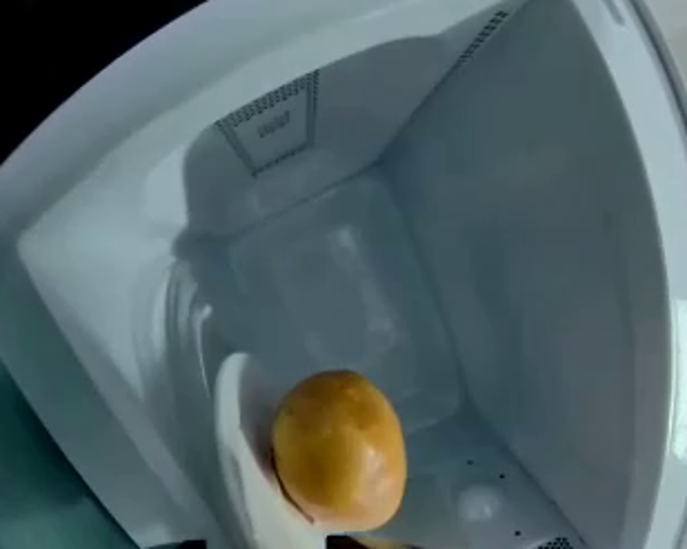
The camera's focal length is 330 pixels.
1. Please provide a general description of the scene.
The photo looks into the pale interior of what appears to be a microwave, seen at a tilted angle. A golden-brown bun sits near the opening beside a white, plate-like item. Small perforated vents are visible on the inner walls.
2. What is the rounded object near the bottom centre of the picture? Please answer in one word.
Bun
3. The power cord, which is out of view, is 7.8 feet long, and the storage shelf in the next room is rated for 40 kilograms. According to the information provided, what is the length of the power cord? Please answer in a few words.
7.8 feet
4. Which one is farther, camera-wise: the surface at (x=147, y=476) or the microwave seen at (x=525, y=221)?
The microwave seen at (x=525, y=221) is the more distant one.
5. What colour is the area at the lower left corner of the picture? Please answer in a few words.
Dark teal green
